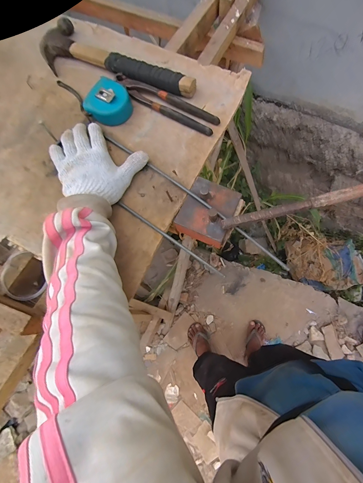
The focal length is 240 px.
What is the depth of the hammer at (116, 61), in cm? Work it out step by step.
Opposite edges: (47, 30), (190, 98)
Actual size parallel to the image plane: about 31.6 cm
Apparent size = sqrt((190 - 47)^2 + (98 - 30)^2) = 158 px
Distance from the camera = focal length * actual size / apparent size = 240 * 31.6 / 158 = 48.0 cm
